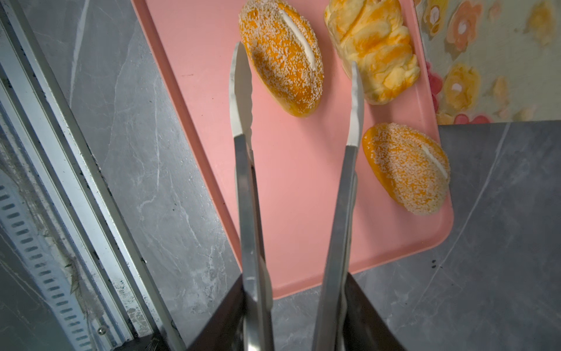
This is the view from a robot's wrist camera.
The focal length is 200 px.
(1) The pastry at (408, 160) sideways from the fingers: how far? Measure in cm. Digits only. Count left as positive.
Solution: -11.1
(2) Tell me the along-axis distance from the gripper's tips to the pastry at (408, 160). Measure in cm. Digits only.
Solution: 11.0
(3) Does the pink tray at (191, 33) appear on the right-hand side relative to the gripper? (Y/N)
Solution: N
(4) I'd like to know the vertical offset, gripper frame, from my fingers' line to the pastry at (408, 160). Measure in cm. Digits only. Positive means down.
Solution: -1.0
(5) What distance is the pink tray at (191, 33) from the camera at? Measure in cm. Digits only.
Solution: 21.3
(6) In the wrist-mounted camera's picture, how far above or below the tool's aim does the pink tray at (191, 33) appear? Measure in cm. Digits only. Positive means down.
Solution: -11.5
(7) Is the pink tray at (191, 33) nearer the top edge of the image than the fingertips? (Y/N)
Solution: Y
